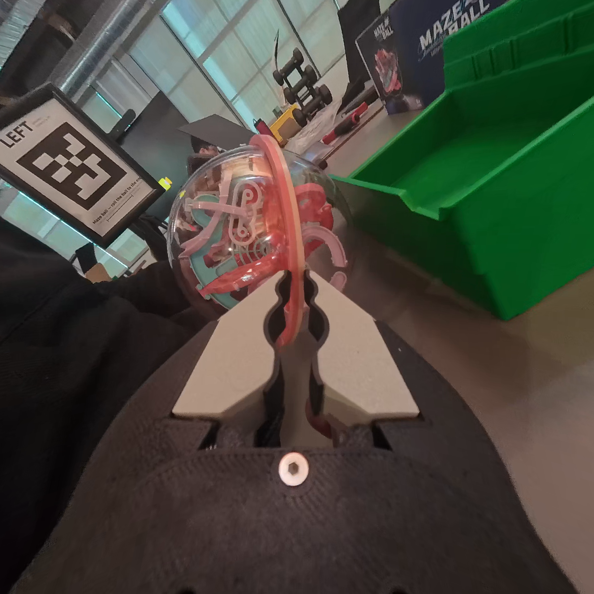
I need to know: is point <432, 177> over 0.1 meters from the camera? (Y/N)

Y

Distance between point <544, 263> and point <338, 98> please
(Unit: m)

0.885 meters

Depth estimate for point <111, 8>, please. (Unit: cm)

Close to 302.7 centimeters.

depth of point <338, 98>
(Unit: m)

I'd estimate 0.778 meters.

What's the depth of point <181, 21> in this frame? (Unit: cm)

Around 375.3 centimeters.

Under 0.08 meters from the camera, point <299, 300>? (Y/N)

N

